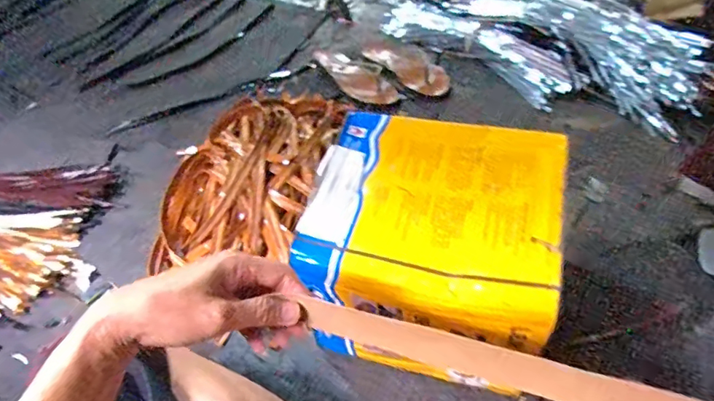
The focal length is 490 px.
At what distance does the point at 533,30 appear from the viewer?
3.610ft

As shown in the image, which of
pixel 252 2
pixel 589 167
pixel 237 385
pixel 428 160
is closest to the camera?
pixel 237 385

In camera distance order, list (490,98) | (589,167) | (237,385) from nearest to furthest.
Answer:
(237,385)
(589,167)
(490,98)

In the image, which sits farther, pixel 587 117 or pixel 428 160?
pixel 587 117

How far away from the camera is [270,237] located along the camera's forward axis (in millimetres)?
699

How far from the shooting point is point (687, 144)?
0.870m

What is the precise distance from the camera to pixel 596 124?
0.938 m

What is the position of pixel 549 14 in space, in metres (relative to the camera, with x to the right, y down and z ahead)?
(0.420, -0.405, 1.111)

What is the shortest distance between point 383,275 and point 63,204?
2.284 feet

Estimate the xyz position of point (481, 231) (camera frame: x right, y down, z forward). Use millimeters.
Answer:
(124, 31, 497)

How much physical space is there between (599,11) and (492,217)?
78.3cm

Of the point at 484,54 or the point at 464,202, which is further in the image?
the point at 484,54

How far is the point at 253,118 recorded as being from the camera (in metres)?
0.792

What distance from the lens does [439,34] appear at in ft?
3.908

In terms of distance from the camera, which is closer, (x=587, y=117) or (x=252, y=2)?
(x=587, y=117)

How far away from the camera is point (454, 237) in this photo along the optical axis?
19.59 inches

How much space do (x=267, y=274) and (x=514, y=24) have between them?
979 mm

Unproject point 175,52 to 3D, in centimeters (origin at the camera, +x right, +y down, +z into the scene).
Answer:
(-43.8, -35.6, 118.0)

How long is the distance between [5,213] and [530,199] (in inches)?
35.81

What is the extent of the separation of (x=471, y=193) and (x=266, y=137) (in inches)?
12.94

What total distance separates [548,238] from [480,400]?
0.240 metres

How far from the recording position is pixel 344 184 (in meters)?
0.547

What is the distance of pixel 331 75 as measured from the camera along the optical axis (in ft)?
3.555
